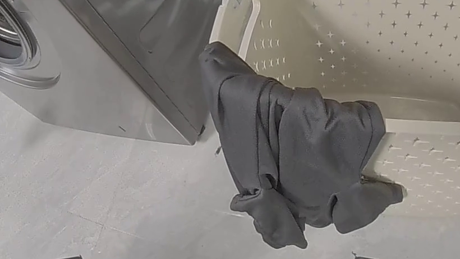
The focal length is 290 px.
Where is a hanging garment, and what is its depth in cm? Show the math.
Location: (295, 155)
Edges: (222, 153), (382, 116)
Size in the image = √((382 - 222)² + (153 - 116)²) = 164 px
True size ≈ 14.1 cm
Distance = focal length · true size / size in the image = 290 · 14.1 / 164 = 24.9 cm
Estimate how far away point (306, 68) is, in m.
0.52
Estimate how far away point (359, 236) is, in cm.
43.2
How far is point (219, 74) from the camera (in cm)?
24.4
